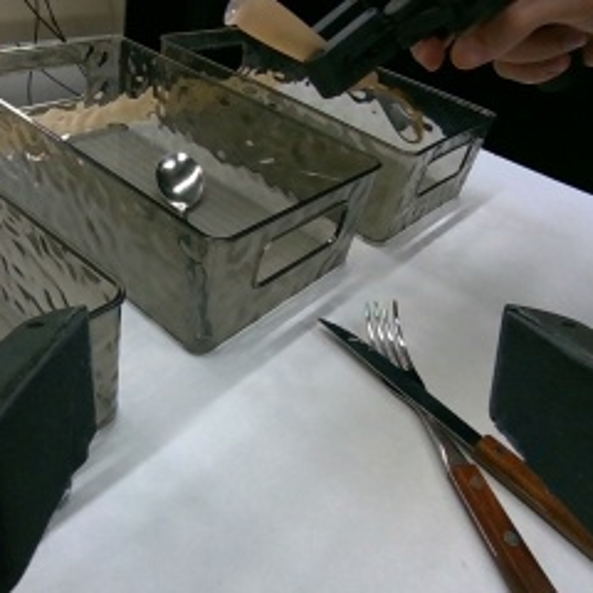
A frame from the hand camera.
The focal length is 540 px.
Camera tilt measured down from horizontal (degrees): 38 degrees
